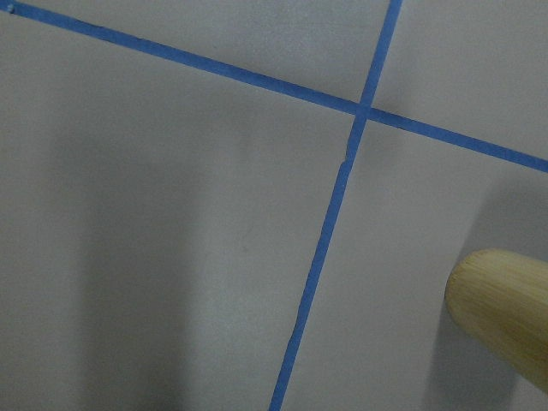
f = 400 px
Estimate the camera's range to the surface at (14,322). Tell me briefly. Looks like 32.8 centimetres.
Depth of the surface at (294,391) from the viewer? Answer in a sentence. I'd say 35.2 centimetres.
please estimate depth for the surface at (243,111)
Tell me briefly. About 32.4 centimetres from the camera.
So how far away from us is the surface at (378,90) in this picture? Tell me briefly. Maybe 33.0 centimetres.
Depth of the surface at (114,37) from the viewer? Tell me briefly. About 31.1 centimetres.
